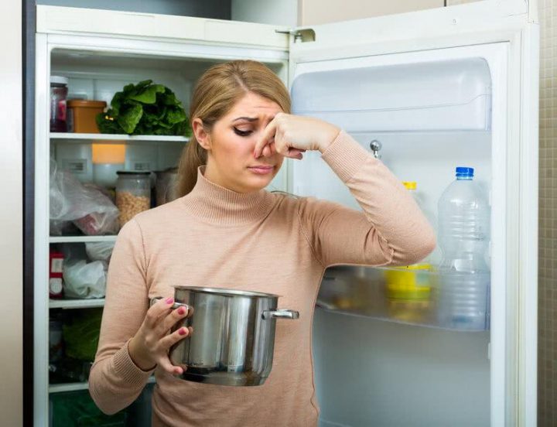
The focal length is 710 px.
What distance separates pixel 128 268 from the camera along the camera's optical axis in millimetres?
1300

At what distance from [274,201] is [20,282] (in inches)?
27.6

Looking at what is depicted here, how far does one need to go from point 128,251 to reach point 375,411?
0.81m

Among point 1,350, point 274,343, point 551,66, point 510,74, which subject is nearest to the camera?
point 274,343

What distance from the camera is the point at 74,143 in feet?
7.43

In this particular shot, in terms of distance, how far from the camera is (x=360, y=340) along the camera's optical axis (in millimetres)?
1789

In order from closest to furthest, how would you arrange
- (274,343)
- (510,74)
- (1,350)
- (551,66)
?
(274,343) → (510,74) → (1,350) → (551,66)

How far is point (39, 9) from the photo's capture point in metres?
1.70

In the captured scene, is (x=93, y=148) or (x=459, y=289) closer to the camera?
(x=459, y=289)

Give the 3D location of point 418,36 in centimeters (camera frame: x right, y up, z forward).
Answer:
(31, 39, 157)

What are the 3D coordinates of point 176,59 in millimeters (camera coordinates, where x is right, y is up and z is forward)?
(-270, 409, 1883)

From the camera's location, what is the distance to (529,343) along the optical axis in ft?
4.70

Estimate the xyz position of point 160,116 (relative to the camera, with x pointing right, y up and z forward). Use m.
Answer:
(-0.34, 0.28, 2.05)

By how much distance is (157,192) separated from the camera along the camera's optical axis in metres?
2.22

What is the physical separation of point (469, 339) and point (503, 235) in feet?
1.02

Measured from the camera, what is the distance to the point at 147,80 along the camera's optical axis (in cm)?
218

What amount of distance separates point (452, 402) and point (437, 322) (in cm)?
23

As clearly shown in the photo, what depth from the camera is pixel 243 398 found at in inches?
51.2

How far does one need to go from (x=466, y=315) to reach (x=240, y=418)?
21.2 inches

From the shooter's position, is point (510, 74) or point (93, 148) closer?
point (510, 74)

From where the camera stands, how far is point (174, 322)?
1.08 metres

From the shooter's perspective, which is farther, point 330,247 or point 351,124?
point 351,124

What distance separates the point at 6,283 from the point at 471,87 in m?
1.16
